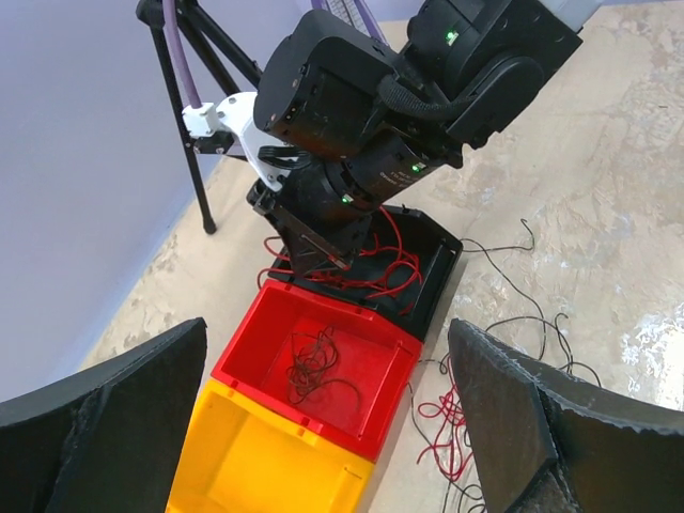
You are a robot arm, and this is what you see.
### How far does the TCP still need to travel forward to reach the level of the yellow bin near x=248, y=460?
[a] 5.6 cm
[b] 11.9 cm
[a]

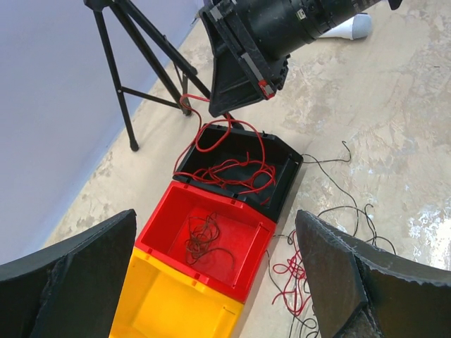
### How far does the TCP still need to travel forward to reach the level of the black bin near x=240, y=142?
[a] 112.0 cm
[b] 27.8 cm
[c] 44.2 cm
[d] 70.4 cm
[b]

